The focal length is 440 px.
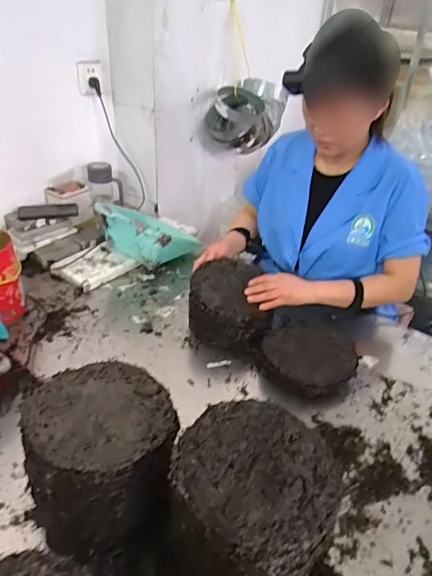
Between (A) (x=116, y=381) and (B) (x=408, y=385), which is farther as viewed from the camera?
(B) (x=408, y=385)

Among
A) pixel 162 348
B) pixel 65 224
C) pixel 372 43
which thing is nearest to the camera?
pixel 372 43

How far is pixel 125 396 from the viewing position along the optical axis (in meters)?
0.642

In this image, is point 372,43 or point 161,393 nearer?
point 161,393

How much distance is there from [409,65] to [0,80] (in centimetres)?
173.7

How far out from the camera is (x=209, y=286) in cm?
102.3

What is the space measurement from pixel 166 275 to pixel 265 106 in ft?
2.190

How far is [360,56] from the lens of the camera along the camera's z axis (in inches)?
33.91

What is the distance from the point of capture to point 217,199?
1.814 metres

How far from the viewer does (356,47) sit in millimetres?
852

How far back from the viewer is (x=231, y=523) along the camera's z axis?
1.514ft

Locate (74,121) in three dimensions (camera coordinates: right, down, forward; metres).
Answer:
(-0.392, -0.460, 1.251)

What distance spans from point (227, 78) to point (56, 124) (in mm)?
608

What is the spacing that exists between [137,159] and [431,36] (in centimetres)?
169.2

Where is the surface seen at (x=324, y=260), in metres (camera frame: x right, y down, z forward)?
(0.264, -0.067, 1.065)

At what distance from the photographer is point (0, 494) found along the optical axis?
0.695 meters

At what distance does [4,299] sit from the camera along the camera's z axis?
1036 millimetres

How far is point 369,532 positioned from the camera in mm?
658

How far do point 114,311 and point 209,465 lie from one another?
26.48 inches

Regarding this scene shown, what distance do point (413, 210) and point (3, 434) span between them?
3.109 feet

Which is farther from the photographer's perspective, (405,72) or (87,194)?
(405,72)

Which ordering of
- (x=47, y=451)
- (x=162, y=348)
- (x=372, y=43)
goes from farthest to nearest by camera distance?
(x=162, y=348)
(x=372, y=43)
(x=47, y=451)

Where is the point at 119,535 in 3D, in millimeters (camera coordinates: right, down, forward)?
(-133, 341, 605)
